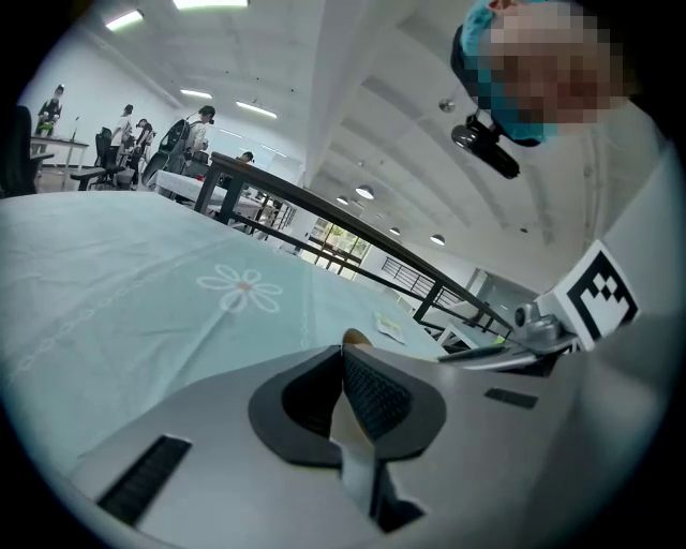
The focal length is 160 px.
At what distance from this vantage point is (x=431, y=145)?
2.621m

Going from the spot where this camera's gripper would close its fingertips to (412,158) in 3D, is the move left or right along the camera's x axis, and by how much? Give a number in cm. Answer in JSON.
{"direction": "right", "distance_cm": 170.6}

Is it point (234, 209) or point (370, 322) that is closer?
point (370, 322)

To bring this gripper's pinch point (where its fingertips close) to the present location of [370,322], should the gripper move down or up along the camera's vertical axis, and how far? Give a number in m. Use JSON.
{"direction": "down", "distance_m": 0.081}

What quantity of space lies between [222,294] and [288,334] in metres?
0.121

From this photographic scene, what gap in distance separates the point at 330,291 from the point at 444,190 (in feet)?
16.203

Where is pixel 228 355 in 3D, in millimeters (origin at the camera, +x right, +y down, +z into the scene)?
(-120, 93, 138)

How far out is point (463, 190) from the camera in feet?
10.963

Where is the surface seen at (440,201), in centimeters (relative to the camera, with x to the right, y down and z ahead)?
(304.5, -209.3, 432.6)

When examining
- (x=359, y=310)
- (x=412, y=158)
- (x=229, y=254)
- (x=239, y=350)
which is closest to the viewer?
(x=239, y=350)

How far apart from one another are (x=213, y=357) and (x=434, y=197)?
221.44 inches

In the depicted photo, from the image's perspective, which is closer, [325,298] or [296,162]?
[325,298]

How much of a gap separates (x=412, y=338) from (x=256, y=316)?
387 mm

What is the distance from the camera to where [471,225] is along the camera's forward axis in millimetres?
4534

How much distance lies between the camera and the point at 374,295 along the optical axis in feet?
1.993

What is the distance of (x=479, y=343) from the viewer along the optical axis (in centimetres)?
78.1

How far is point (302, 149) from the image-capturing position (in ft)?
12.586

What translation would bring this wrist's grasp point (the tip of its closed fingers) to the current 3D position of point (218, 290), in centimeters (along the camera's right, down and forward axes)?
(-20.2, -1.9, 10.6)

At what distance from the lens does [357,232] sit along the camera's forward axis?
0.733m

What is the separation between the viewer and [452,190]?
11.738 ft

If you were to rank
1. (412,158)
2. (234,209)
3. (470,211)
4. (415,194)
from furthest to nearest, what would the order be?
1. (415,194)
2. (470,211)
3. (412,158)
4. (234,209)

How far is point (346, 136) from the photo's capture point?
353.4 centimetres

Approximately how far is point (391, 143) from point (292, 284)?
4.260 metres

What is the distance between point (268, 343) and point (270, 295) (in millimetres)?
119

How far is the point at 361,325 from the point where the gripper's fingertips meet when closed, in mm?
254

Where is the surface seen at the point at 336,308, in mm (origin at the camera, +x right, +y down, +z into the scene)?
(-14, 93, 369)

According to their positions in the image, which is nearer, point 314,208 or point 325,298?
point 325,298
